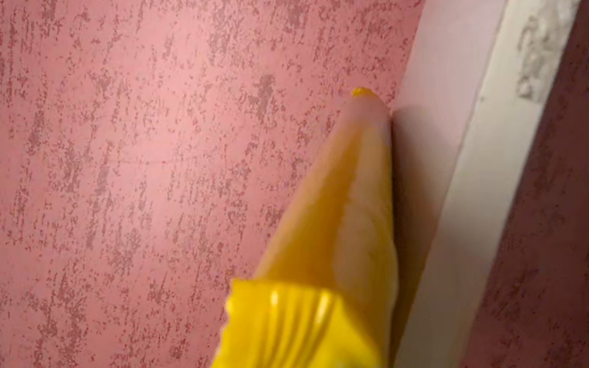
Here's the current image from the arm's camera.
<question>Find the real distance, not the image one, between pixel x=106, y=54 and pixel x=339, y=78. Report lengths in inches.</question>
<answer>9.0 inches</answer>
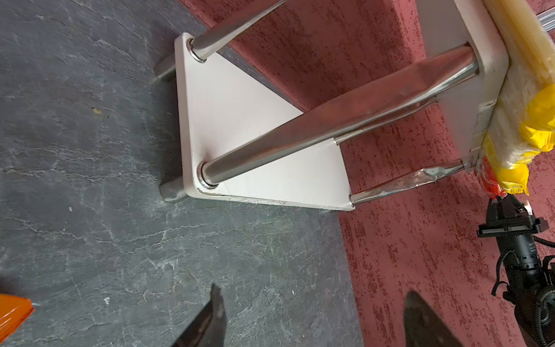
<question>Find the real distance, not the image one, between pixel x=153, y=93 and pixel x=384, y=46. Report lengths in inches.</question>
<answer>20.8 inches</answer>
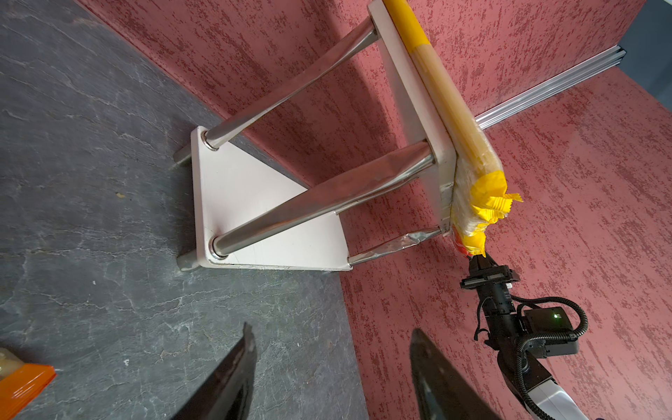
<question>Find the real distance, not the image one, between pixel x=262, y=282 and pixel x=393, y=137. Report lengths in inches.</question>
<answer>21.9 inches</answer>
